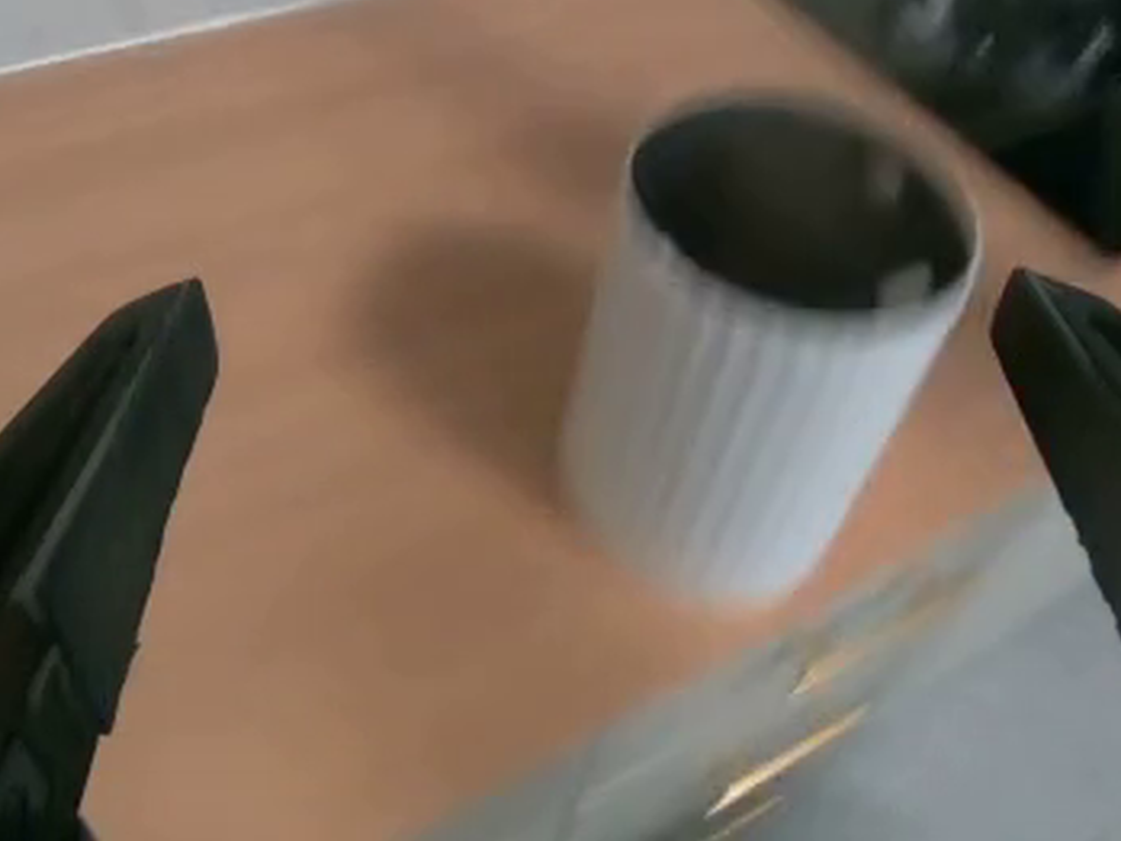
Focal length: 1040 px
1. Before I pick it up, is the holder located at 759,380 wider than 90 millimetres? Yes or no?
Yes
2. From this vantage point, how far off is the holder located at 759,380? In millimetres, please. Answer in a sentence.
Along the camera's viewing axis, the holder located at 759,380 is 382 millimetres out.
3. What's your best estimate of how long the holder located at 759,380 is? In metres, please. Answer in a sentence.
The actual length of the holder located at 759,380 is close to 0.228 metres.
